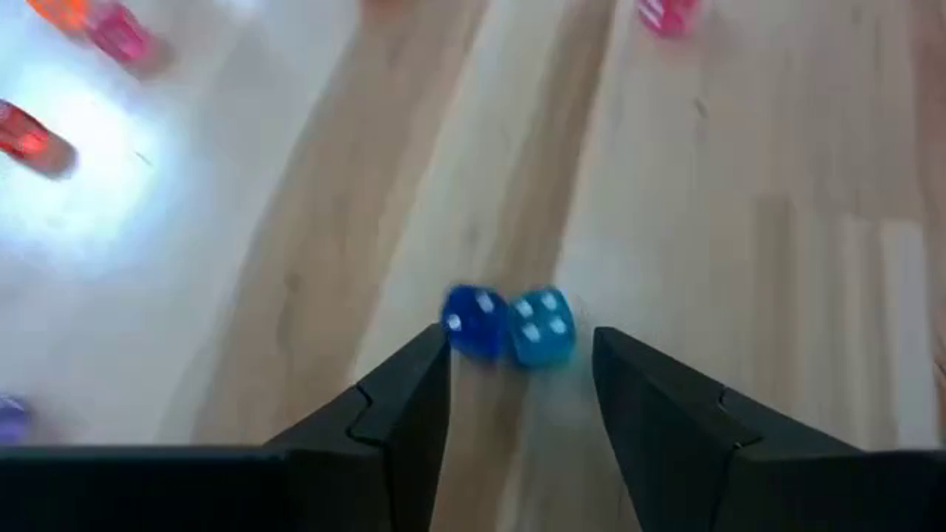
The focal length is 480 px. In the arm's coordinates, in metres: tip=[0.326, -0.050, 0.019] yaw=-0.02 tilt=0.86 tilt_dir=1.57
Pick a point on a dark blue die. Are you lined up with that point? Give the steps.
Dark blue die: at (461, 328)
Where the gripper would land, going straight down: (520, 353)
Gap right in the picture: about -0.013 m
Gap up in the picture: about 0.004 m
Picture right, in the arm's axes = (cos(yaw), sin(yaw)) = (cos(-0.02), sin(-0.02)) = (1.000, -0.020)
Picture up, in the arm's axes = (-sin(yaw), cos(yaw)) = (0.020, 1.000)
Move = gap right * picture right + gap up * picture up = -0.013 * (1.000, -0.020) + 0.004 * (0.020, 1.000) = (-0.013, 0.004) m
New position = tip + move = (0.326, -0.050) + (-0.013, 0.004) = (0.313, -0.046) m
Length of the move = sqrt((-0.013)^2 + 0.004^2) = 0.014 m
Lined up (within 0.02 m)? 0.014 < 0.02, so yes
